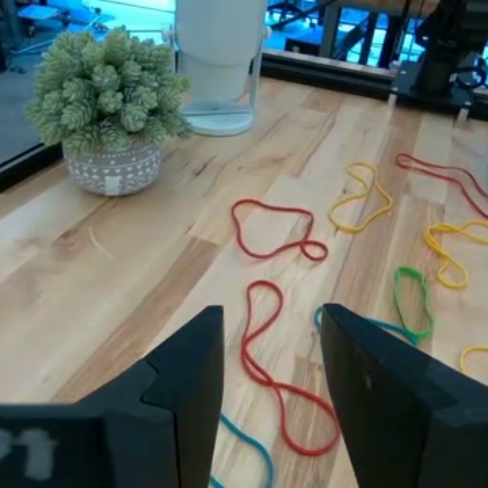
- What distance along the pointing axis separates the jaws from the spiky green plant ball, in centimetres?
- 27.7 centimeters.
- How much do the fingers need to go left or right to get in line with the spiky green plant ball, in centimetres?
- 11.4 centimeters left.
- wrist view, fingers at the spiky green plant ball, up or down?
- Up.
